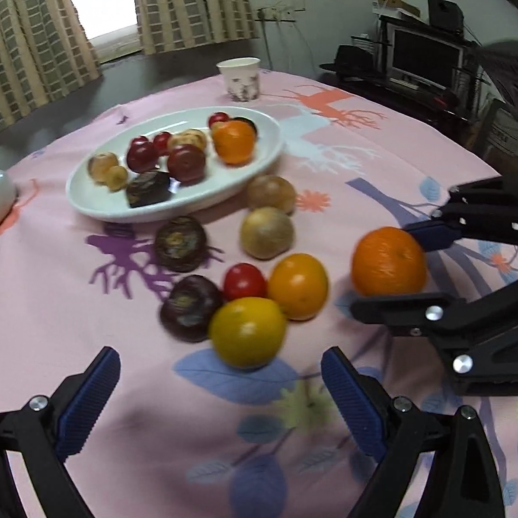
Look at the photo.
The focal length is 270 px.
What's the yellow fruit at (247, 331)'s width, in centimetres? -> Close to 4.0 centimetres.
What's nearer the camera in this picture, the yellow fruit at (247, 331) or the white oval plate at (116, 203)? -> The nearer one is the yellow fruit.
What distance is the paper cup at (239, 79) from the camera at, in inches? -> It's 14.0 inches away.
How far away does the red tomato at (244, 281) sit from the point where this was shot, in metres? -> Depth: 0.158 metres.
